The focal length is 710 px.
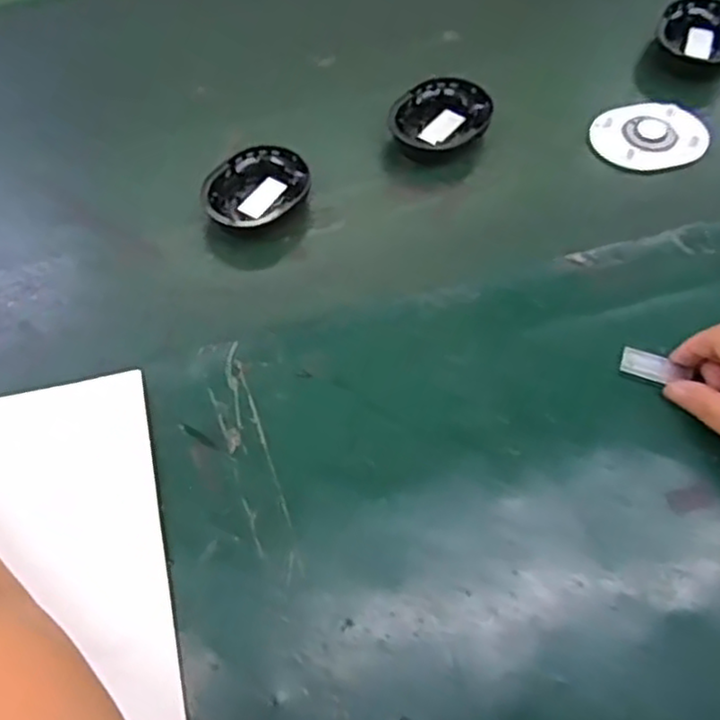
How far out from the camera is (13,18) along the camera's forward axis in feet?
2.228

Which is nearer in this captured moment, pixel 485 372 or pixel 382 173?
pixel 485 372

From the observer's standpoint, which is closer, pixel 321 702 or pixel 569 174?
pixel 321 702

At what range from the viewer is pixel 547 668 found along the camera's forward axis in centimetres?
40.3

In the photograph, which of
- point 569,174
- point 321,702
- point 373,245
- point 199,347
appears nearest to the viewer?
point 321,702

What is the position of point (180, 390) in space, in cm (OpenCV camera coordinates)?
(-12.4, 2.1, 46.5)

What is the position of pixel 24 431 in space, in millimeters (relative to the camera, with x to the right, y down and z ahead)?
(-226, 48, 442)

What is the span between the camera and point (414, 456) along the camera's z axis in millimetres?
459

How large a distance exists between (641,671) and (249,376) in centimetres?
27.7

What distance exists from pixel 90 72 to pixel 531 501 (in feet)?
1.781

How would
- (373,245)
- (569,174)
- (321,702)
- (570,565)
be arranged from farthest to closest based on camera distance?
(569,174) → (373,245) → (570,565) → (321,702)

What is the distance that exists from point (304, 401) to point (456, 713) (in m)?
0.198

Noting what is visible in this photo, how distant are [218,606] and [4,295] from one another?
287 mm

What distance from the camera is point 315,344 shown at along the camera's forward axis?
1.611 feet

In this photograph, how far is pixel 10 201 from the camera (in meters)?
0.552

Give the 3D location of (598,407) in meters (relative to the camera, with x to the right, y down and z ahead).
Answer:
(0.145, 0.031, 0.487)

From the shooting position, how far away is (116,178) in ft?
1.895

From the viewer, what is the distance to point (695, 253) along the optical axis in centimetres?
55.3

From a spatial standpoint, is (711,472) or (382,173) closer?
(711,472)

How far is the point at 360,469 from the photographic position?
0.451 m

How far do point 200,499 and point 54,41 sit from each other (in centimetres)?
50.2

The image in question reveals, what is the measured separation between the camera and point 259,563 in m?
0.414

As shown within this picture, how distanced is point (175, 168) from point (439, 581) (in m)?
0.377
